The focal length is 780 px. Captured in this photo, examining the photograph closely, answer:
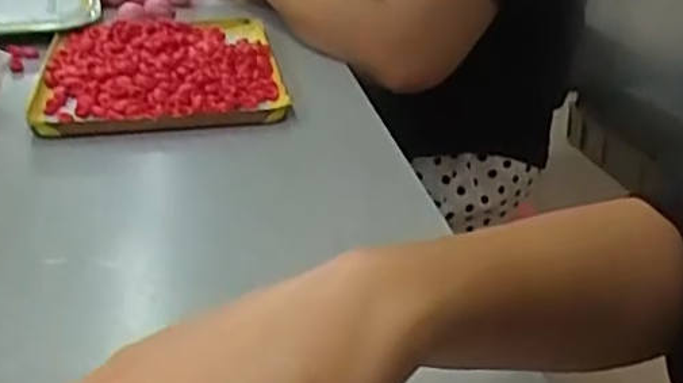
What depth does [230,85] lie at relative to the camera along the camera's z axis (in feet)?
2.044

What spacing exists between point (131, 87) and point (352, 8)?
0.219 meters

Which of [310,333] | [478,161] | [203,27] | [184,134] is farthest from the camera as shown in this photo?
[478,161]

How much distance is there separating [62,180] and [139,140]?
6.5cm

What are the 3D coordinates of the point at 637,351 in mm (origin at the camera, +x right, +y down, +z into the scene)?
(125, 67, 330)

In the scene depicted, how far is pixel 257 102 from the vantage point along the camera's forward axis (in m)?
0.616

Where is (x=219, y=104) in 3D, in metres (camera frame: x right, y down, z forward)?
(-0.095, -0.068, 0.607)

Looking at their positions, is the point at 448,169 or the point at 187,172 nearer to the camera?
the point at 187,172

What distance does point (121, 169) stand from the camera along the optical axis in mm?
580

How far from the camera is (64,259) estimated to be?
568 mm

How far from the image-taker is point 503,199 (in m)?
0.930

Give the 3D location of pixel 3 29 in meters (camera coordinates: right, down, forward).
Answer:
(-0.324, -0.156, 0.742)

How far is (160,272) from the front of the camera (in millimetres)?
617

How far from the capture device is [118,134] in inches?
22.33

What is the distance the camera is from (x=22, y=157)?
55.9 centimetres

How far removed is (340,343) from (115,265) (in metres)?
0.422

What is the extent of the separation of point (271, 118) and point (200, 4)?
0.353m

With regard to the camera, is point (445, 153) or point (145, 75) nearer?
point (145, 75)

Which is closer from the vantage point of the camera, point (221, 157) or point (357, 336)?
point (357, 336)

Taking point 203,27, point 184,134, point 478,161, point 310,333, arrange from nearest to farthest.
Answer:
point 310,333 → point 184,134 → point 203,27 → point 478,161

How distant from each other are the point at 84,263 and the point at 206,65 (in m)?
0.186

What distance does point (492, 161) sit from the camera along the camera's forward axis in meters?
0.888

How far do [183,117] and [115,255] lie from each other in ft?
0.406
